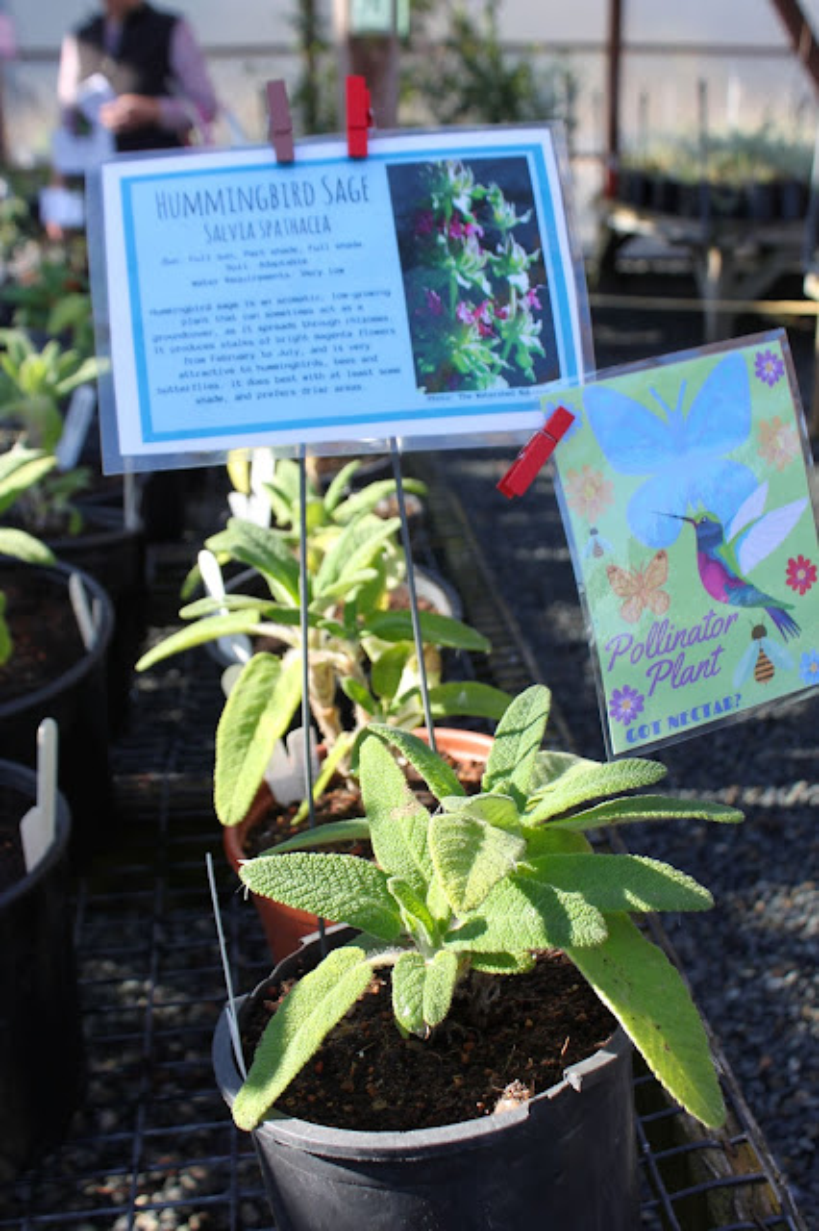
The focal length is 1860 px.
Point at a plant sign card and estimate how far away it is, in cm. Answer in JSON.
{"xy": [335, 295], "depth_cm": 73.0}
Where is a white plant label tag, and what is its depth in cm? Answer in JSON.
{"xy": [45, 799], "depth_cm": 82.6}
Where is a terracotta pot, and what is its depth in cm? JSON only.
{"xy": [300, 920], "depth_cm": 85.5}
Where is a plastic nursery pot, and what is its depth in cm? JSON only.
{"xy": [460, 1160], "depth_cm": 66.7}
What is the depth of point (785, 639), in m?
0.744
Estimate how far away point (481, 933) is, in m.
0.680
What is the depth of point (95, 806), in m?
1.088
